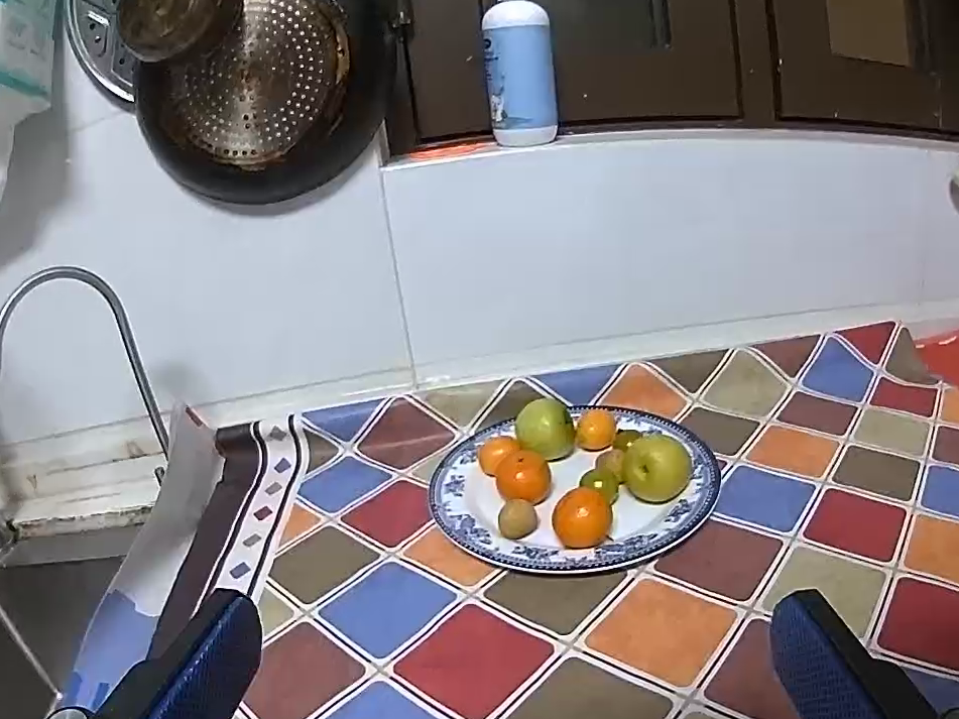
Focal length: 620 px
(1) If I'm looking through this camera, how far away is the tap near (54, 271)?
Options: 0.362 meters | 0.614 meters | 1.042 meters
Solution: 0.362 meters
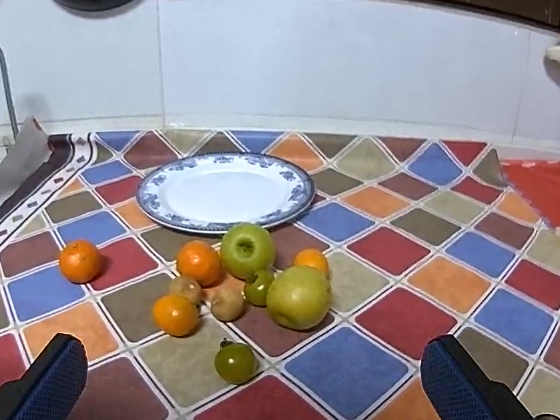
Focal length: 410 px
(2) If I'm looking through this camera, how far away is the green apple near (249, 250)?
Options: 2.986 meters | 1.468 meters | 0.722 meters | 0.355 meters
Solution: 0.355 meters
